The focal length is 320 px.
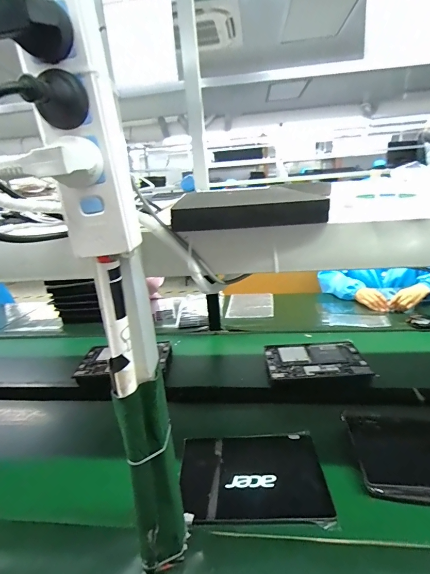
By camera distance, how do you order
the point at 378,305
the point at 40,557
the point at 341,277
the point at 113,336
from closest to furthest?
the point at 113,336 → the point at 40,557 → the point at 378,305 → the point at 341,277

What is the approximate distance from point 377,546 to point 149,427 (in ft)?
1.22

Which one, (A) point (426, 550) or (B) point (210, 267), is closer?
(B) point (210, 267)

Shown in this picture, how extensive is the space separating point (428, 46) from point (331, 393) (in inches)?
36.78

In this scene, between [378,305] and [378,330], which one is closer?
[378,330]

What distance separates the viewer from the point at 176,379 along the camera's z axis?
101.1cm

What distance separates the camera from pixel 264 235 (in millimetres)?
317

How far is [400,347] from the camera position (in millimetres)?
918

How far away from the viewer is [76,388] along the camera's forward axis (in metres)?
0.90

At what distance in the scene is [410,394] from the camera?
0.74 m

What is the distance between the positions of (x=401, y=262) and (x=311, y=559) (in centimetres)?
41.5

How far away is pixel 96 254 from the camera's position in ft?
0.90

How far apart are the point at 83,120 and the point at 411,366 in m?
1.01

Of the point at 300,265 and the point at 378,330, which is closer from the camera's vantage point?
the point at 300,265

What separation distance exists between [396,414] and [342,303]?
66.0 centimetres

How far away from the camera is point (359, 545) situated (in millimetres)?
446

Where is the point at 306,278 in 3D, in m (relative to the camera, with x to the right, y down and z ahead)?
(0.574, -0.050, 2.003)

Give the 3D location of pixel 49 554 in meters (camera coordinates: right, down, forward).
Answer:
(-0.254, 0.410, 0.487)

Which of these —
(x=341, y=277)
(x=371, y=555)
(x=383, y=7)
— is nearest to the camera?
(x=371, y=555)

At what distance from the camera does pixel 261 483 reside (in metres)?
0.55

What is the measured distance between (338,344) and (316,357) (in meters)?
0.11

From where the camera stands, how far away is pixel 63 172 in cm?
22.4

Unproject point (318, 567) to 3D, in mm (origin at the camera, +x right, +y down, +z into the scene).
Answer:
(139, 374, 424)
